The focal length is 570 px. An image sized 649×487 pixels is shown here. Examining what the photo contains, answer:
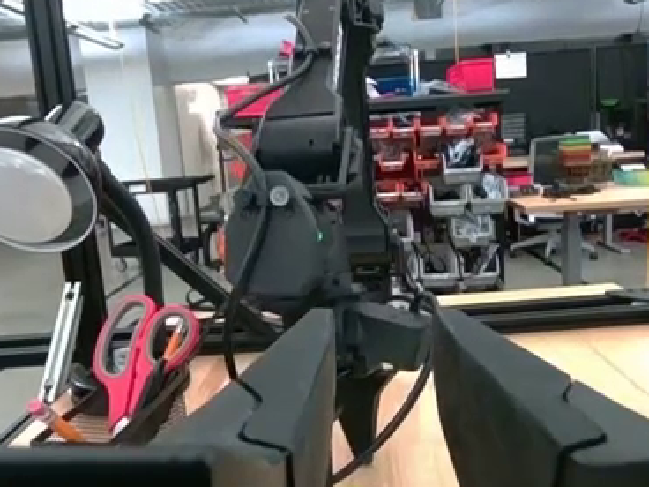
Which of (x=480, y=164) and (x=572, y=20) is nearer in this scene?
(x=480, y=164)

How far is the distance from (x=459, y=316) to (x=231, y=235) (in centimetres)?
26.2

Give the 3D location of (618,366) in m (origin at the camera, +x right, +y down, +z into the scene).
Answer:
(0.305, 0.127, 0.590)

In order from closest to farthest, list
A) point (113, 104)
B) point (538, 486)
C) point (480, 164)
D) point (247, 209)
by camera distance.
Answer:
point (538, 486)
point (247, 209)
point (480, 164)
point (113, 104)

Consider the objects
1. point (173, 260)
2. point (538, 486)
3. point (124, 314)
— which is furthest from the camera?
point (173, 260)

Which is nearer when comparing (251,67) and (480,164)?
(480,164)

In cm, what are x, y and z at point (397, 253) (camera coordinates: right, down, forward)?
(9.0, 1.2, 70.1)

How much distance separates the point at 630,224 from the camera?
395.3cm

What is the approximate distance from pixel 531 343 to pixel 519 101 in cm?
419.3

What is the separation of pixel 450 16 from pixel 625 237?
2337 millimetres

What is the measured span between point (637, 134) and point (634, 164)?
1806mm

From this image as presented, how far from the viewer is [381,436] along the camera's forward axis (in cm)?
45.1

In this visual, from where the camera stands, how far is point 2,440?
0.547m

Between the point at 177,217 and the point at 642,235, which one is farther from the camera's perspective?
the point at 177,217

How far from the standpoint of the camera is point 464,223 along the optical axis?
7.340 feet

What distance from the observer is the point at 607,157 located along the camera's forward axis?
2592 millimetres

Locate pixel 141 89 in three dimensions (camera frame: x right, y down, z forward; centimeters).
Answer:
(-163.7, -138.6, 507.2)

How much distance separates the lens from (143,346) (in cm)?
40.3

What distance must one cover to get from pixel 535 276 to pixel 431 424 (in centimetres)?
303.5

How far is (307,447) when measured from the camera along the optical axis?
68 mm

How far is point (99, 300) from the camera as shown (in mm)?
717

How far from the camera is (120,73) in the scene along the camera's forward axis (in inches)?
199.31

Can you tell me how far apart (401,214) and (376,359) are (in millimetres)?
1933
